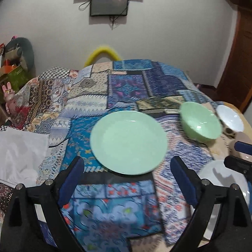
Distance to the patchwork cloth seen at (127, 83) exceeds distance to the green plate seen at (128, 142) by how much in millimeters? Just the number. 323
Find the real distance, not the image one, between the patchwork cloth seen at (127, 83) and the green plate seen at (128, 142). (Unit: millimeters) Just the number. 419
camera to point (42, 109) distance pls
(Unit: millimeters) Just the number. 589
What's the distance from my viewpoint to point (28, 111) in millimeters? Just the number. 554
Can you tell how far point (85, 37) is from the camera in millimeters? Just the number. 1014
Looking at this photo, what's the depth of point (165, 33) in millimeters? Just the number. 1095
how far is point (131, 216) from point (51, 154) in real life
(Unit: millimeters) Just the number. 313
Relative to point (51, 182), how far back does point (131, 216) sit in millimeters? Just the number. 106
